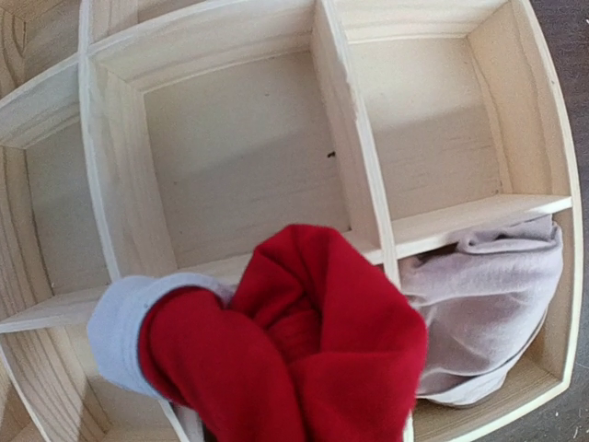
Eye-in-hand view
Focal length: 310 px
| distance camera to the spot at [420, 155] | 0.13 metres |
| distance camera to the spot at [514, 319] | 0.08 metres |
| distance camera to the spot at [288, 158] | 0.13 metres |
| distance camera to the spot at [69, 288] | 0.13 metres |
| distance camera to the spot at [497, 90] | 0.12 metres |
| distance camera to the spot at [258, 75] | 0.12 metres |
